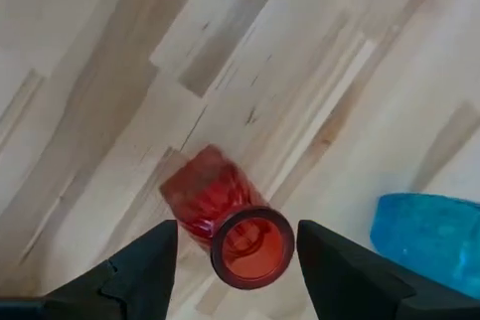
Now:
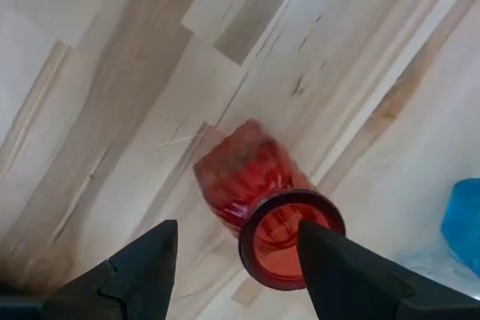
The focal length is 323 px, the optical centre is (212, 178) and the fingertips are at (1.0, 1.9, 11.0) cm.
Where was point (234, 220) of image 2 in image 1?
[202, 233]
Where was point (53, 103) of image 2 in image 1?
[24, 129]
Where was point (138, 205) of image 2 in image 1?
[106, 224]
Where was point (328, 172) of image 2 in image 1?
[278, 189]
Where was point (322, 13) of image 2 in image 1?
[271, 54]
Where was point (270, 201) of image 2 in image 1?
[235, 216]
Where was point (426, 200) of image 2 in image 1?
[358, 211]
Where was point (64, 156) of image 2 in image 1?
[34, 179]
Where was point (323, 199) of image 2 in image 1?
[276, 213]
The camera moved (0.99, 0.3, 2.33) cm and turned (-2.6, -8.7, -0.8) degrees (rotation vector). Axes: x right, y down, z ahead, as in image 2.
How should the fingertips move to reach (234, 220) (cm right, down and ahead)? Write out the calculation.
Match in image 1: (202, 233)
Lens distortion: small
Corrected for the turn = (202, 233) rotated by (2.6, 8.7, 0.8) degrees = (250, 219)
Disparity in x = 250 - 234 = 16 px
Pixels from centre = 250 - 212 = 38 px
Depth = (focal length · move right - pixels from centre · move ahead) / disparity = (323 · 0.99 - 38 · 2.33) / 16 = (319.77 - 88.54) / 16 = 231.23 / 16 = 14.5 cm
Right of the camera = (x - centre x) · depth / focal length = (234 - 212) · 14.5 / 323 = 1.0 cm
Down from the camera = (y - centre y) · depth / focal length = (220 - 178) · 14.5 / 323 = 1.9 cm
From the fingertips = (right, down, depth) - fingertips = (1.0, 1.9, 14.5) - (1.0, 1.9, 11.0) = (0.0, 0.0, 3.5) cm
Between the fingers? no
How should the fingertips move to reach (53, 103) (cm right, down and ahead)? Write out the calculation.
Match in image 1: (24, 129)
Lens distortion: small
Corrected for the turn = (24, 129) rotated by (2.6, 8.7, 0.8) degrees = (84, 116)
Disparity in x = 84 - 53 = 31 px
Pixels from centre = 84 - 212 = -128 px
Depth = (focal length · move right - pixels from centre · move ahead) / disparity = (323 · 0.99 - (-128) · 2.33) / 31 = (319.77 - (-298.24)) / 31 = 618.01 / 31 = 19.9 cm
Right of the camera = (x - centre x) · depth / focal length = (53 - 212) · 19.9 / 323 = -9.8 cm
Down from the camera = (y - centre y) · depth / focal length = (103 - 178) · 19.9 / 323 = -4.6 cm
From the fingertips = (right, down, depth) - fingertips = (-9.8, -4.6, 19.9) - (1.0, 1.9, 11.0) = (-10.8, -6.5, 8.9) cm
Between the fingers? no
